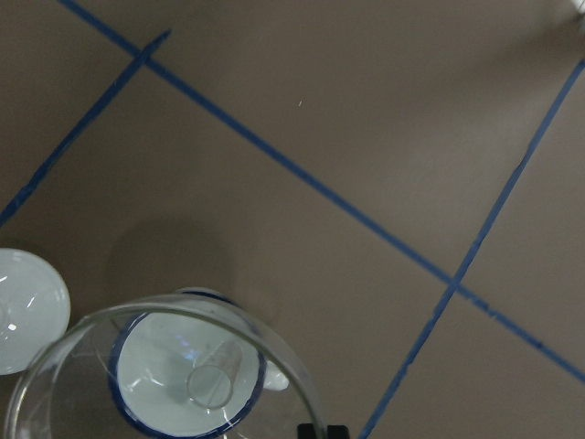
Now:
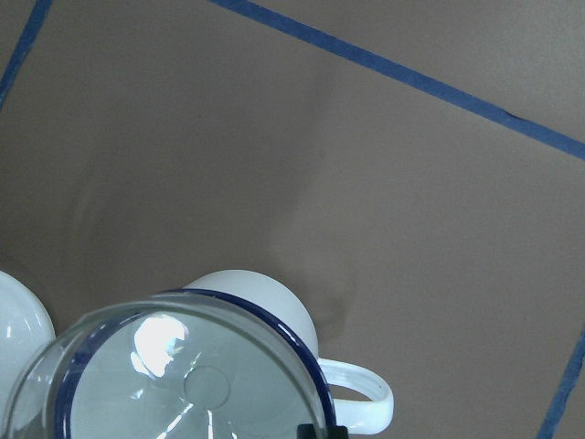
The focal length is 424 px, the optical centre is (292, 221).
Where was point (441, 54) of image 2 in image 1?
[353, 186]
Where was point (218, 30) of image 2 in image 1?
[224, 140]
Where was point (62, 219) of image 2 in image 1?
[92, 236]
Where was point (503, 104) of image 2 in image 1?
[382, 223]
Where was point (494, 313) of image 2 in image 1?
[354, 346]
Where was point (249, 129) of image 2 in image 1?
[231, 205]
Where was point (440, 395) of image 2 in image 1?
[313, 392]
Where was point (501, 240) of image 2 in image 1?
[366, 303]
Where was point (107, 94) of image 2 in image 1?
[143, 162]
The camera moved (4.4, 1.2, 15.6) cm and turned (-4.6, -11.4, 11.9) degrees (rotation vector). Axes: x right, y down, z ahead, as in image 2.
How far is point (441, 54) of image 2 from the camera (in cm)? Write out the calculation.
Same point in image 1: (353, 186)
Lens distortion: small
With the camera's turn undone = (353, 186) rotated by (4.6, 11.4, -11.9) degrees = (431, 127)
Parallax in y = 127 − 54 = 73 px
Pixels from centre = 127 − 221 = -94 px
Depth = (focal length × move down − pixels from centre × move ahead) / parallax = (424 × 1.2 − (-94) × 15.6) / 73 = (508.8 − (-1466.4)) / 73 = 1975.2 / 73 = 27.1 cm
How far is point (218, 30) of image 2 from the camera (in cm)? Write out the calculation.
Same point in image 1: (224, 140)
Lens distortion: small
With the camera's turn undone = (224, 140) rotated by (4.6, 11.4, -11.9) degrees = (289, 113)
Parallax in y = 113 − 30 = 83 px
Pixels from centre = 113 − 221 = -108 px
Depth = (focal length × move down − pixels from centre × move ahead) / parallax = (424 × 1.2 − (-108) × 15.6) / 83 = (508.8 − (-1684.8)) / 83 = 2193.6 / 83 = 26.4 cm
